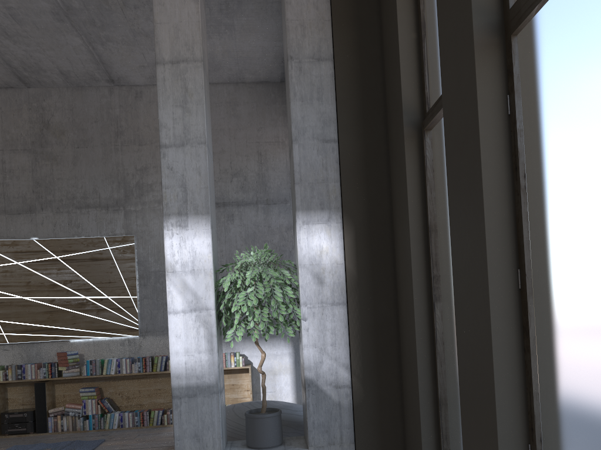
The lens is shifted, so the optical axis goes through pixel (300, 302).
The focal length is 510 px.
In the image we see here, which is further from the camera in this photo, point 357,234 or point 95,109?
point 95,109

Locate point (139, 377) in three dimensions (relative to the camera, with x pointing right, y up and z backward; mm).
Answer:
(-2403, -1128, -7704)

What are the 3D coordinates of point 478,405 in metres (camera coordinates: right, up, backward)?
(1.00, -0.58, -2.88)

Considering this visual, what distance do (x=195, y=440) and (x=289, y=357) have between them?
11.7ft

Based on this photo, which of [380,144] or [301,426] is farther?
[301,426]

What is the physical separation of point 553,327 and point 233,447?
3.10m

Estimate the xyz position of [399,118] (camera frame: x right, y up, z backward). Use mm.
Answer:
(800, 1494, -4164)

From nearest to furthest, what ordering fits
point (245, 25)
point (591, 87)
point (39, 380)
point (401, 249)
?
point (591, 87)
point (401, 249)
point (245, 25)
point (39, 380)

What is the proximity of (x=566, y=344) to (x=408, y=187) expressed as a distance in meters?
2.06

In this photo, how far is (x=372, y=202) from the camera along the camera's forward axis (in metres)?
4.54

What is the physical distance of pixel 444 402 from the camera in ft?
13.0

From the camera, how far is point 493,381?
267 cm

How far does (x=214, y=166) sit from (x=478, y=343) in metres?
5.98

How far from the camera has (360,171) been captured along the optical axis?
14.9 feet

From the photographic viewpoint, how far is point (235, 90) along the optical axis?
7904 mm

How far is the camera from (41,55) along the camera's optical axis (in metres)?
6.79

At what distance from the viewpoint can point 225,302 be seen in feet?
14.9

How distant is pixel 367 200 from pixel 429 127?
840 mm

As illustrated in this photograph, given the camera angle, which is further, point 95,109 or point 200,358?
point 95,109

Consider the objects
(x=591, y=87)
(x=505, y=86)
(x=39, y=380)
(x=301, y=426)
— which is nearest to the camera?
(x=591, y=87)

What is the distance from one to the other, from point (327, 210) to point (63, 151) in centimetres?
517

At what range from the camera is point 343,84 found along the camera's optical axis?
14.9 ft

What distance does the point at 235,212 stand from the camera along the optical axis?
7.87 m
